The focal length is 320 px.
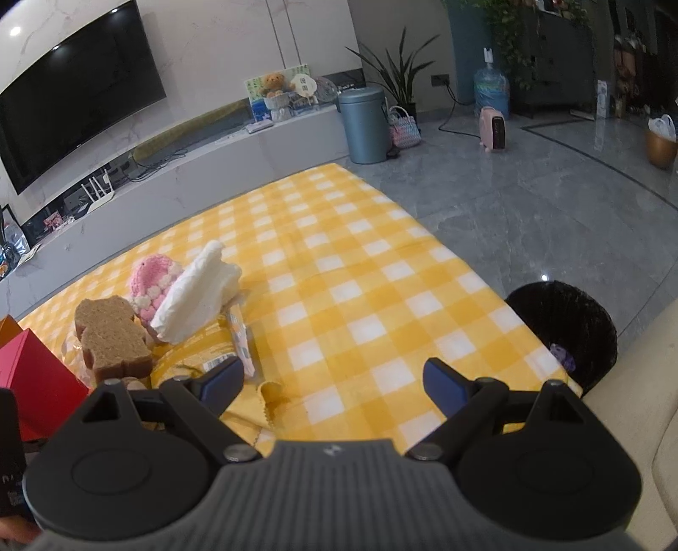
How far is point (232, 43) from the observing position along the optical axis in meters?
1.382

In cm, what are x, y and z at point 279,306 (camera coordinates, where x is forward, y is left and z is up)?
(34.8, 6.2, -2.4)

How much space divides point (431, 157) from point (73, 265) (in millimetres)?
2275

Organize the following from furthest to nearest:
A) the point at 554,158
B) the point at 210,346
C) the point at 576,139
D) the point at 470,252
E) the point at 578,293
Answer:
the point at 576,139 → the point at 554,158 → the point at 470,252 → the point at 578,293 → the point at 210,346

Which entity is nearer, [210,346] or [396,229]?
[210,346]

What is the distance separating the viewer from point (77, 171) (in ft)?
4.645

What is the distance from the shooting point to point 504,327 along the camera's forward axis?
0.864 feet

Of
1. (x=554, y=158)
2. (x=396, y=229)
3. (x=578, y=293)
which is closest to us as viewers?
(x=396, y=229)

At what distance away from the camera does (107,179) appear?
1.503 m

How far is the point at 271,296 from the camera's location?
14.32 inches

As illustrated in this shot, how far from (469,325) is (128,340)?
13.42 inches

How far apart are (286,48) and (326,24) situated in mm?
310

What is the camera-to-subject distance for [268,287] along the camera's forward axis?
0.376 meters

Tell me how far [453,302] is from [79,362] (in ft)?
1.443

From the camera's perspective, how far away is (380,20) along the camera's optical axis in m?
1.549

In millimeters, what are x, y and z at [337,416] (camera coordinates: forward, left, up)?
(240, -2, -106)

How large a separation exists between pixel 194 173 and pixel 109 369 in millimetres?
1600

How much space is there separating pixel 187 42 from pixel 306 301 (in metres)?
1.880

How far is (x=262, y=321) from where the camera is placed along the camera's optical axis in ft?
1.104

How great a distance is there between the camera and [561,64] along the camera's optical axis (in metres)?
1.719

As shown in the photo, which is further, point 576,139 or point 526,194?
point 576,139

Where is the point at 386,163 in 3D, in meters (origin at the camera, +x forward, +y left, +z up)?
(1.616, -0.276, 0.653)
